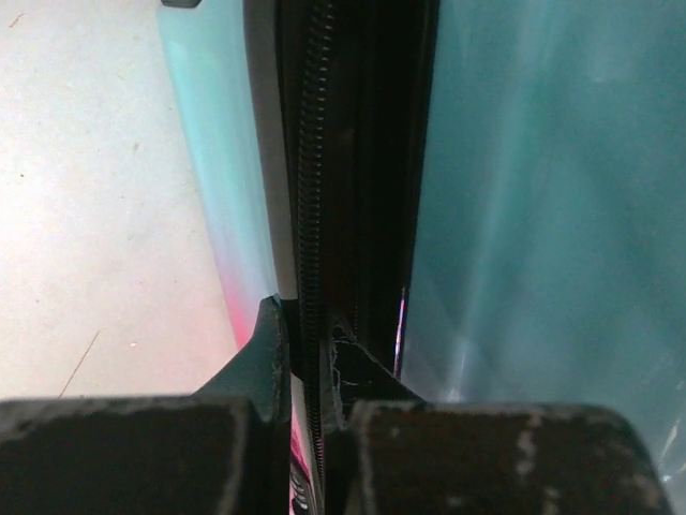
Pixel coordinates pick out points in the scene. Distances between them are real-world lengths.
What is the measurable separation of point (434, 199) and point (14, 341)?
19.5 centimetres

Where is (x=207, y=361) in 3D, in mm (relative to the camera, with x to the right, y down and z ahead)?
(-74, 57, 248)

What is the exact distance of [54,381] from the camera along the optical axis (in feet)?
0.656

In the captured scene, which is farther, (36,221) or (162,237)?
(162,237)

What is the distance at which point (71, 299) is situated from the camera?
0.189 meters

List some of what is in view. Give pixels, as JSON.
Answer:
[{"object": "black zip band", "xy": [315, 161]}]

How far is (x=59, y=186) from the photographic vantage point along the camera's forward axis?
0.551 feet

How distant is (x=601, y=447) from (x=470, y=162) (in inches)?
7.79

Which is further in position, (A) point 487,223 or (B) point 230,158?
(A) point 487,223

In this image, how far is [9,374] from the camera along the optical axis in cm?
18.6

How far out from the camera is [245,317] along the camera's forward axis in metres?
0.240

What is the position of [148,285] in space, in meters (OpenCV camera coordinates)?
(-0.090, 0.013, 0.208)

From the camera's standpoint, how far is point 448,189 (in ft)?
0.732

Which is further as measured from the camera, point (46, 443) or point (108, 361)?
point (108, 361)

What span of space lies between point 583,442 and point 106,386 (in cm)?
23.2

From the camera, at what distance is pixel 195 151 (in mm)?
194

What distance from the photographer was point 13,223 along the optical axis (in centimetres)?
16.4
